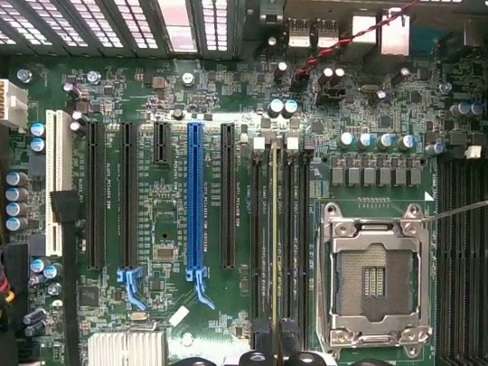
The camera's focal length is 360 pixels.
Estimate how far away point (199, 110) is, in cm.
22.5
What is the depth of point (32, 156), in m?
0.212
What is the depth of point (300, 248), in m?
0.227
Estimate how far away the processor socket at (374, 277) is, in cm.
23.2
